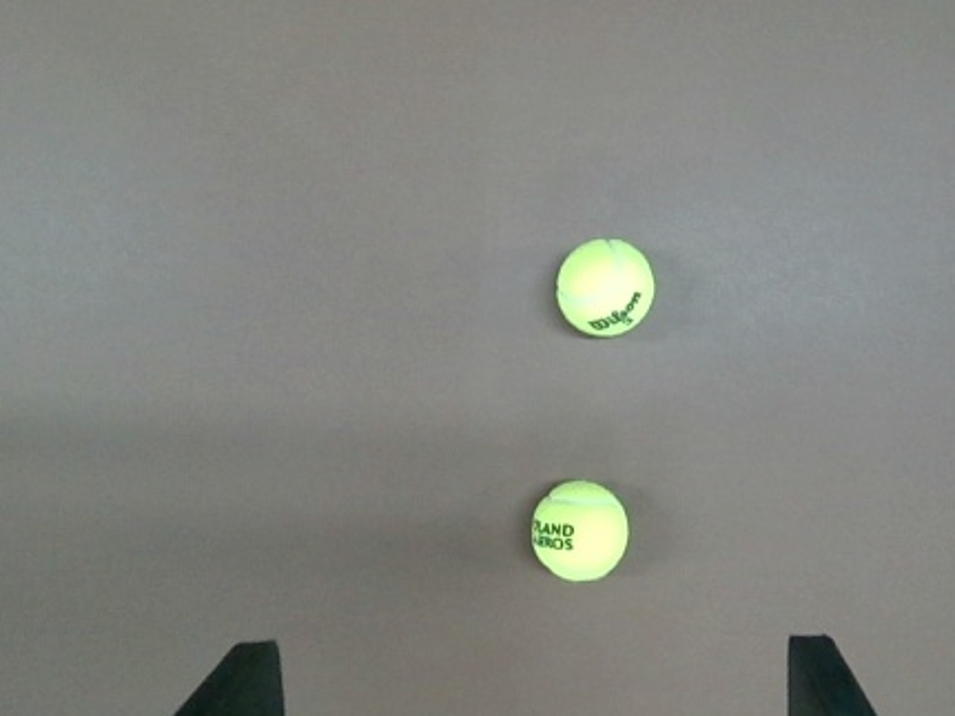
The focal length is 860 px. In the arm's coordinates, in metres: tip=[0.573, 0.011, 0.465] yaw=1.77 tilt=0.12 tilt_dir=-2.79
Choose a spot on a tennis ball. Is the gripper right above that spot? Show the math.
Tennis ball: at (579, 519)
Where the gripper would land: (584, 423)
Offset right in the image ≈ -0.003 m
Offset up in the image ≈ -0.061 m
Image right, in the arm's axes = (cos(yaw), sin(yaw)) = (cos(1.77), sin(1.77)) = (-0.198, 0.980)
Image up, in the arm's axes = (-sin(yaw), cos(yaw)) = (-0.980, -0.198)
Move = offset right × image right + offset up × image up = -0.003 × (-0.198, 0.980) + (-0.061) × (-0.980, -0.198) = (0.060, 0.009) m
New position = tip + move = (0.573, 0.011) + (0.060, 0.009) = (0.633, 0.020) m
Distance to move = √(0.060² + 0.009²) = 0.061 m
Lined up (within 0.02 m)? 0.061 ≥ 0.02, so no
